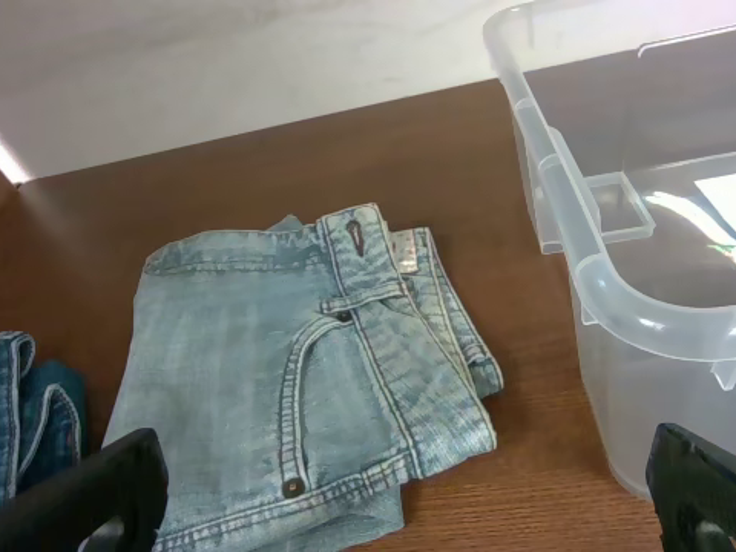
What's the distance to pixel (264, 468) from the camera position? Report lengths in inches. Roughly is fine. About 9in.
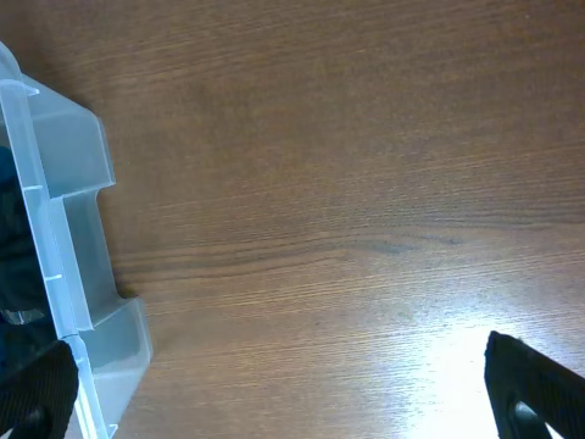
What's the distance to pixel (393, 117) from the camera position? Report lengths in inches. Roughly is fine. About 13in.
